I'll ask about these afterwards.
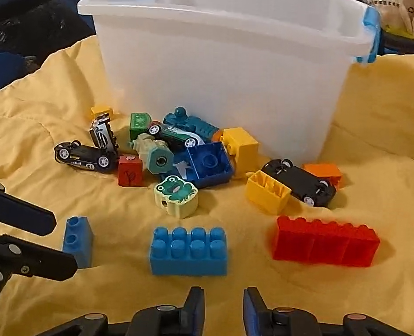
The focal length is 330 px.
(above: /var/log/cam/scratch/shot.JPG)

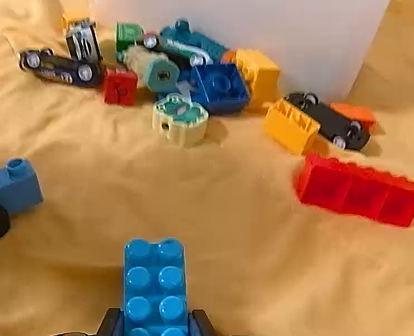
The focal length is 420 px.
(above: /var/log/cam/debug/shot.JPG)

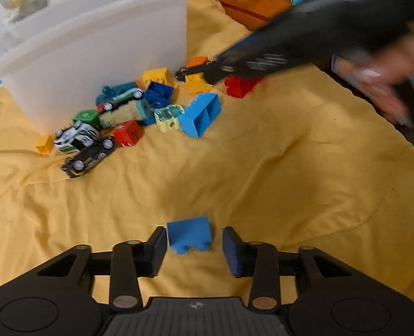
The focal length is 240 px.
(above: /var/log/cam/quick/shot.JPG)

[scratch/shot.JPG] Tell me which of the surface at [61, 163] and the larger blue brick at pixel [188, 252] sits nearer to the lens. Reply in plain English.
The larger blue brick at pixel [188, 252].
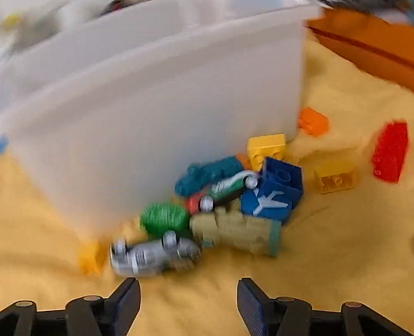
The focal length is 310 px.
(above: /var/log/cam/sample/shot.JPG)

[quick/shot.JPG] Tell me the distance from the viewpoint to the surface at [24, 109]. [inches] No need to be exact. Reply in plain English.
About 8 inches.
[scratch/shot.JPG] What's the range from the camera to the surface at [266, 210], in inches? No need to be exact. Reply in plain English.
The depth is 10 inches.
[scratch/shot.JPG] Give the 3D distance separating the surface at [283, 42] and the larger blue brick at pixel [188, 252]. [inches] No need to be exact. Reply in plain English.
Straight line: 6 inches.
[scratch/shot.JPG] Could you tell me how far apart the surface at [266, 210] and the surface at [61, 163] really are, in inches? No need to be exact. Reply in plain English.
It's about 7 inches.
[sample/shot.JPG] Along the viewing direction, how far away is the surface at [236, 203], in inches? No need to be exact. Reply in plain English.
The camera is 9 inches from the surface at [236, 203].
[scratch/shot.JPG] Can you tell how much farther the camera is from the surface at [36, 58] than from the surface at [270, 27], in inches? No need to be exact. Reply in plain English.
It's 25 inches farther away.
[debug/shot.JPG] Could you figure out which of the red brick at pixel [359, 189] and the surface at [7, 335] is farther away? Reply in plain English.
That would be the red brick at pixel [359, 189].
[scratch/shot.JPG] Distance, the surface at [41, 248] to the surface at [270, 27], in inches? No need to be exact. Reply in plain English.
I'd say 8 inches.
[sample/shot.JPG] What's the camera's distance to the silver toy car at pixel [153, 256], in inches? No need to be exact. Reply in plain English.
It's roughly 7 inches from the lens.
